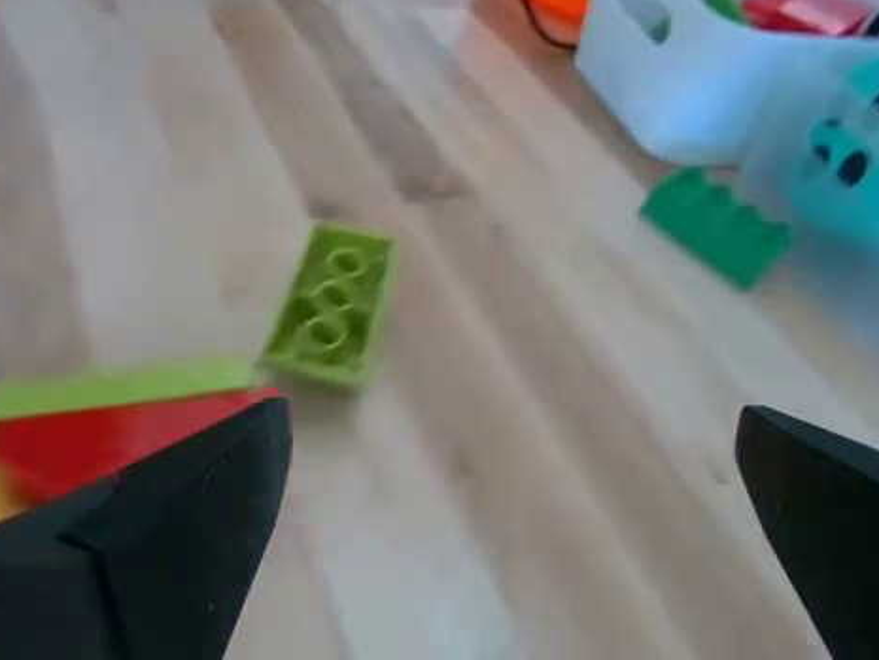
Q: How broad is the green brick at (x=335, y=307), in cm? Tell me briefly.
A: The physical width of the green brick at (x=335, y=307) comes out to 3.2 centimetres.
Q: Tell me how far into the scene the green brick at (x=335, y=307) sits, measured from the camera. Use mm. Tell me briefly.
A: The depth of the green brick at (x=335, y=307) is 208 millimetres.
